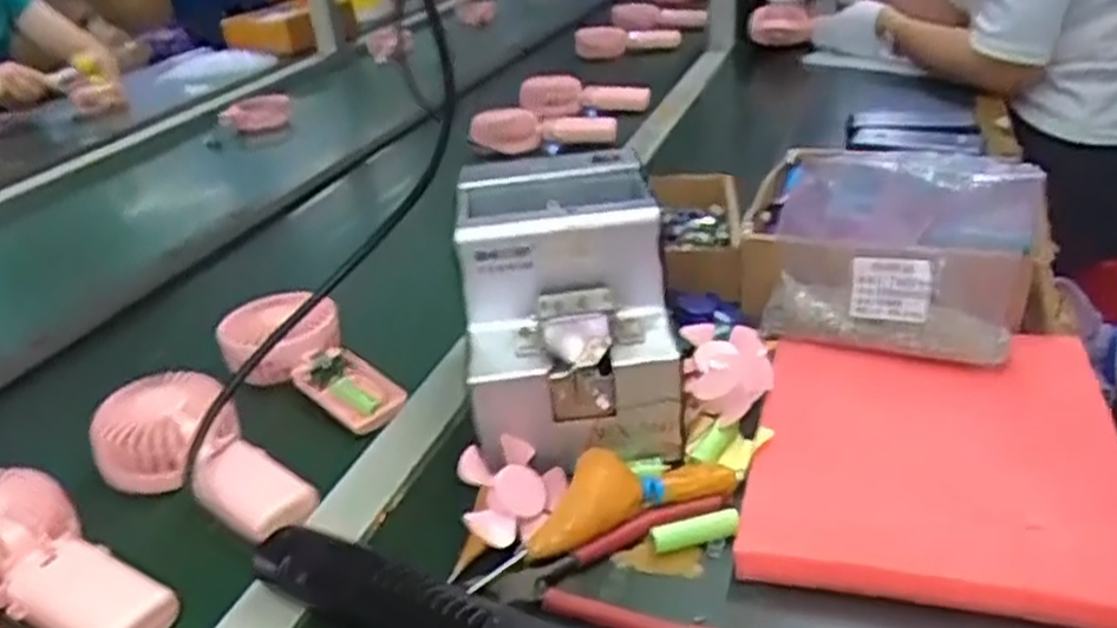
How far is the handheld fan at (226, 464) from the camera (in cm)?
58.8
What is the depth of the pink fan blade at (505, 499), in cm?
51.4
